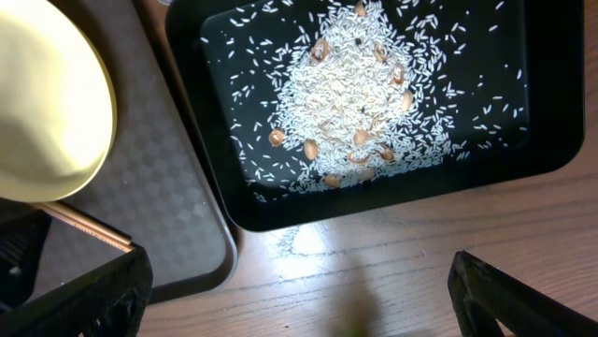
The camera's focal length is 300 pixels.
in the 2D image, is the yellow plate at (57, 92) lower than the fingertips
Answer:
no
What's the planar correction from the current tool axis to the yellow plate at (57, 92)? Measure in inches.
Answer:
left 8.4 inches, up 0.8 inches
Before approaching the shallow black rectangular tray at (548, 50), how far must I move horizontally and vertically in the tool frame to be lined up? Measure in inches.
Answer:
right 7.2 inches, up 2.3 inches
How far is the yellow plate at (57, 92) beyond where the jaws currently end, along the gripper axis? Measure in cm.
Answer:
19.8 centimetres
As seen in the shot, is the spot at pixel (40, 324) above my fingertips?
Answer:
no
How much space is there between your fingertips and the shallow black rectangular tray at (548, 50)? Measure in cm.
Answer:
25.3 centimetres
